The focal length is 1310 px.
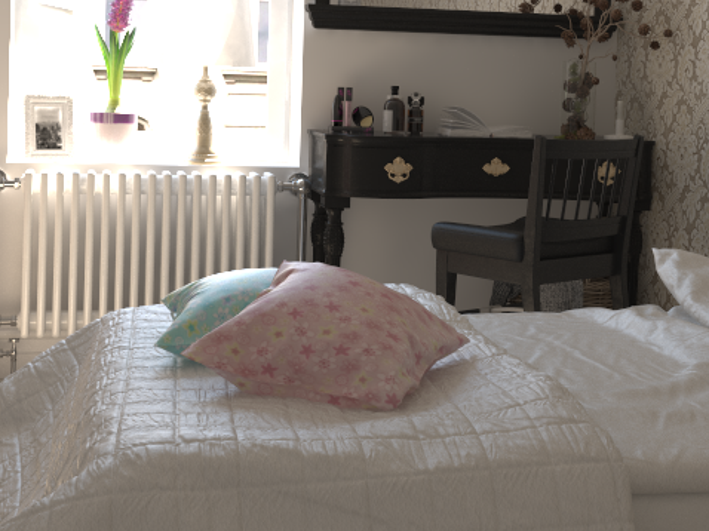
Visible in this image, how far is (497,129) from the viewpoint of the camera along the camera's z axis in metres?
4.26

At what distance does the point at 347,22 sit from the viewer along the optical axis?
4.34 meters

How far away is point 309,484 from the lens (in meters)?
1.72

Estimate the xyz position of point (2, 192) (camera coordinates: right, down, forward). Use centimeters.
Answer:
(-113, -24, 424)

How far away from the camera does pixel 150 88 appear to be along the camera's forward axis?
452 cm

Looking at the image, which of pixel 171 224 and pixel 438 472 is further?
pixel 171 224

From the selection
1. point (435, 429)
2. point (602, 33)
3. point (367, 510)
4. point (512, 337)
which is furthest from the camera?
point (602, 33)

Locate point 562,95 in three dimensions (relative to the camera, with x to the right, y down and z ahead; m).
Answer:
(0.70, -0.56, 4.32)

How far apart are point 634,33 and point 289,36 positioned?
3.96 ft

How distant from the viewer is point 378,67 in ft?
14.5

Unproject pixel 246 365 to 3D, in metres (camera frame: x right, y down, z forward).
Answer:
(-0.16, 0.15, 2.04)

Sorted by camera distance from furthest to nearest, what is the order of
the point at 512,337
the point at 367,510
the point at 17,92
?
the point at 17,92, the point at 512,337, the point at 367,510

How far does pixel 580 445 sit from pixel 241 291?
2.46 feet

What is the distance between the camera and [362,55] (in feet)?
14.4

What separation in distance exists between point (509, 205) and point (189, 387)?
2.64 m

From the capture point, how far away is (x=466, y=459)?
175 centimetres

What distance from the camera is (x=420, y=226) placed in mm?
4523

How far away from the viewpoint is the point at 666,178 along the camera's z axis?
419 centimetres

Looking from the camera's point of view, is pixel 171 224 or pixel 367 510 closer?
pixel 367 510

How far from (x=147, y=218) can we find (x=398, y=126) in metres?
0.86

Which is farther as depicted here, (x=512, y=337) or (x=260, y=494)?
(x=512, y=337)

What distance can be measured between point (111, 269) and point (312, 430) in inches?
103

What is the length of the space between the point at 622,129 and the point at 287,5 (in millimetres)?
1249
